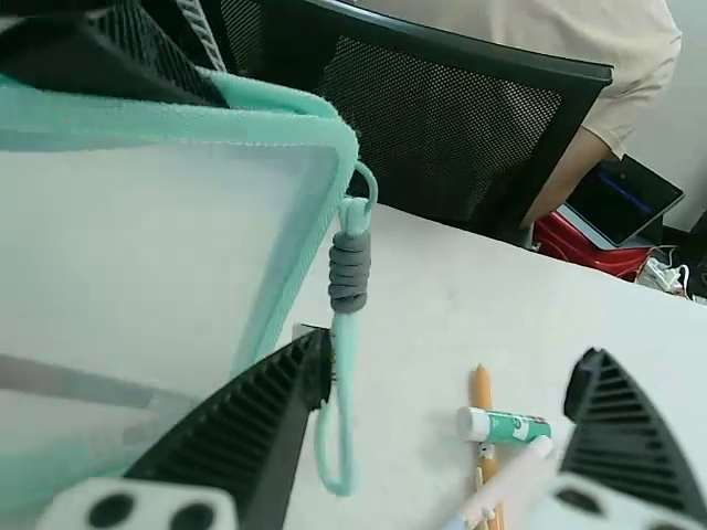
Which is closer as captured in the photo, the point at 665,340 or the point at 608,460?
the point at 608,460

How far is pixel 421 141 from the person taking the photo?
22.86 inches

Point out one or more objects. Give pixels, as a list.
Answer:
- pouch (145, 254)
- black mesh chair (442, 123)

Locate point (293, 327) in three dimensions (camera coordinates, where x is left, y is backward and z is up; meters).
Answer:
(0.053, -0.370, -0.046)

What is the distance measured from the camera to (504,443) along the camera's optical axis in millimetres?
322

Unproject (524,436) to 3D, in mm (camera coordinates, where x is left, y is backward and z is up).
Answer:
(-98, -307, -105)

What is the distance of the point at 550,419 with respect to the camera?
355 mm

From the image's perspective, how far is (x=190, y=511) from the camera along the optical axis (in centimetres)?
7.2

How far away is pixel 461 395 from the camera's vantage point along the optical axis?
0.354m

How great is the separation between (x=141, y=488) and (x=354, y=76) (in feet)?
1.719

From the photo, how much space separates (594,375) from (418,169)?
0.521 m

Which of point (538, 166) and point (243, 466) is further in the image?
point (538, 166)

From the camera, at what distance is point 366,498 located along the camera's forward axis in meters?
0.286

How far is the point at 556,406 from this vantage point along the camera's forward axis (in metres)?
0.364

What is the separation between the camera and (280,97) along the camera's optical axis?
0.148 m

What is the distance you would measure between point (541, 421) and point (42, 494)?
0.285 metres

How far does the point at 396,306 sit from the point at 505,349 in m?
0.093

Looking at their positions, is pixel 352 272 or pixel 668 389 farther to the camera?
pixel 668 389
